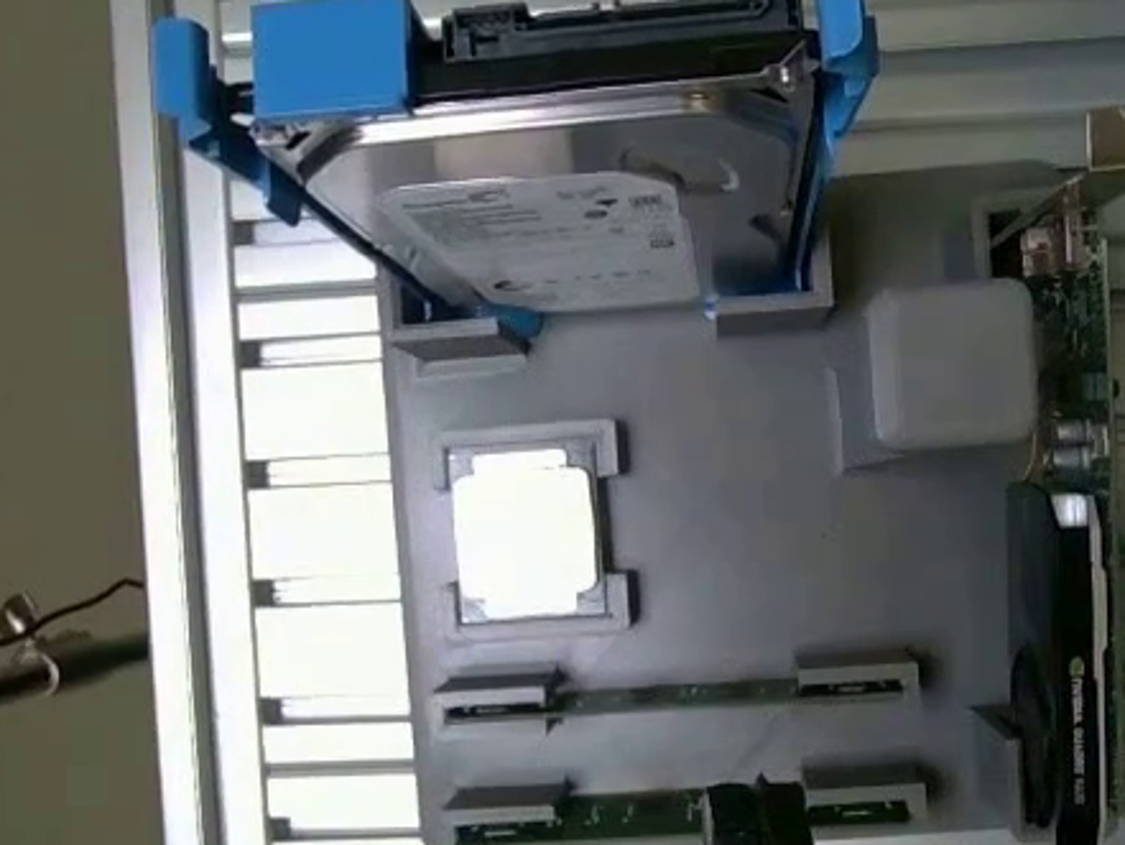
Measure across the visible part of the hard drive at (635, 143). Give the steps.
True size: about 11.1 cm
Edges: (254, 174), (849, 126)
Apparent size = sqrt((849 - 254)^2 + (174 - 126)^2) = 597 px
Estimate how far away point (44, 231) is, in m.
1.15
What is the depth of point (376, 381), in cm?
32.6
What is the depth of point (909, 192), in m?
0.31
